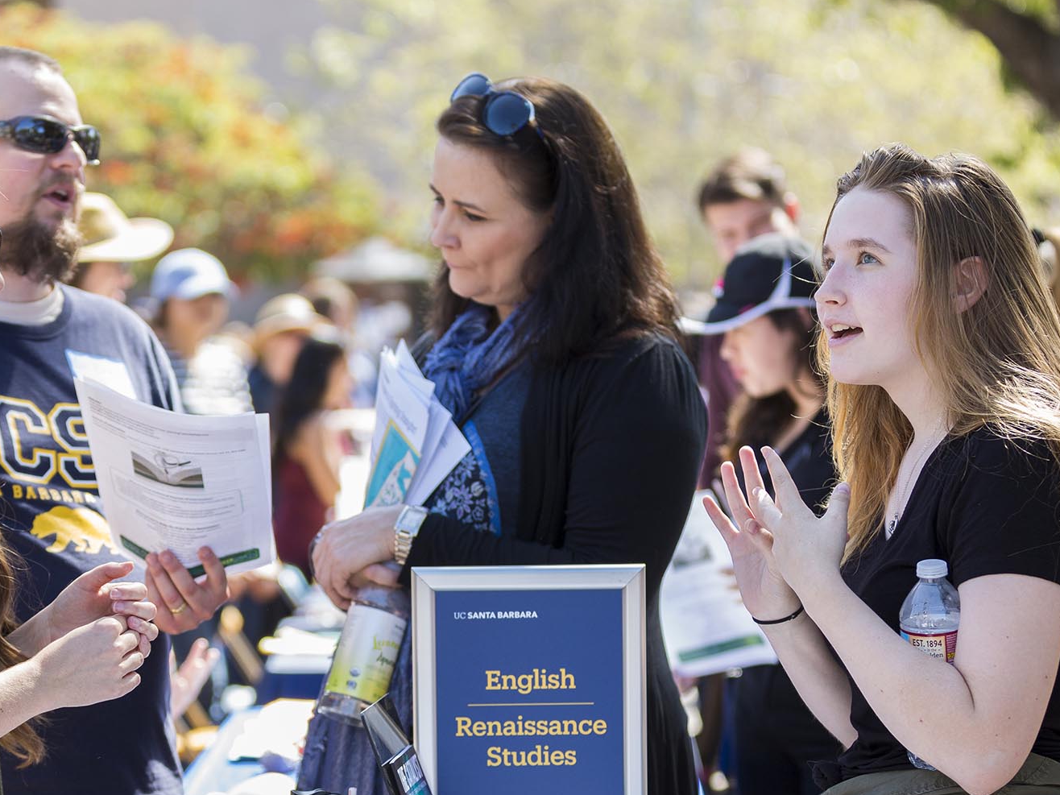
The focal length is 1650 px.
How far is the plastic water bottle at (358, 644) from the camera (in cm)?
269.9
